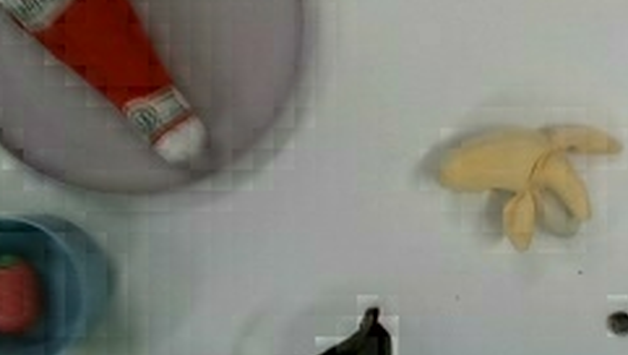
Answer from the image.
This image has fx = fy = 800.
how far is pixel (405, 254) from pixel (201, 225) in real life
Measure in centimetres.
12.7
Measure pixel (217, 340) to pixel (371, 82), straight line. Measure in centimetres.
18.6
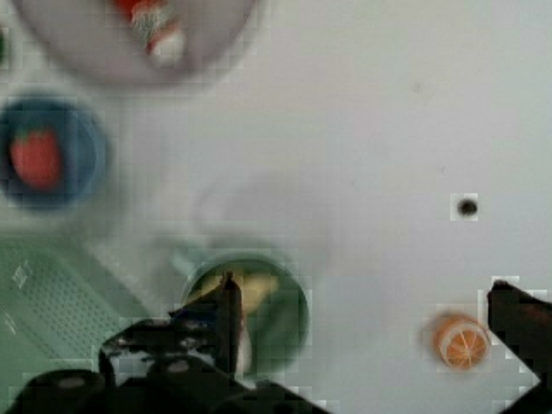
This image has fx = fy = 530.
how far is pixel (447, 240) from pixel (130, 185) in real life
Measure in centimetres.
32.0
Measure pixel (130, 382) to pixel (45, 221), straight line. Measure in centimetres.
44.3
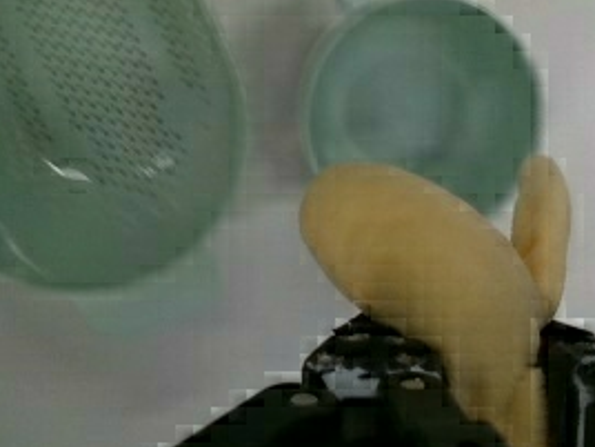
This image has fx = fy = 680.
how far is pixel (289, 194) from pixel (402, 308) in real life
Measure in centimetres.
26.3
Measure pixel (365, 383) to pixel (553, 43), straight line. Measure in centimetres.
35.9
